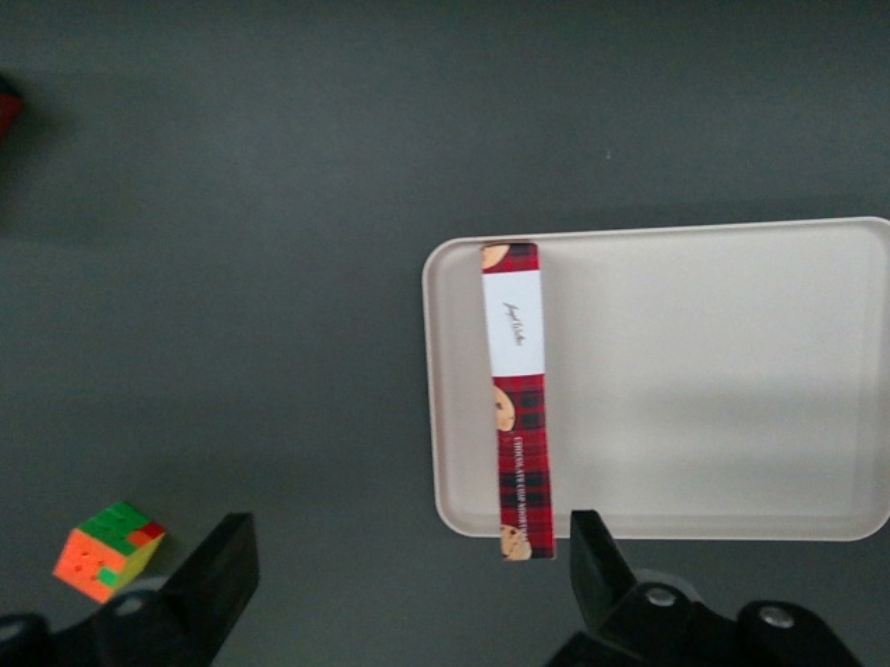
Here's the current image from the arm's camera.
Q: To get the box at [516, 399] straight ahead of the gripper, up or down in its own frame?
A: Down
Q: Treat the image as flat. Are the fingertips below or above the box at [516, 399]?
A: Below
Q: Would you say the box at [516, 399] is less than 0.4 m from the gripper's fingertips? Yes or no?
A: Yes
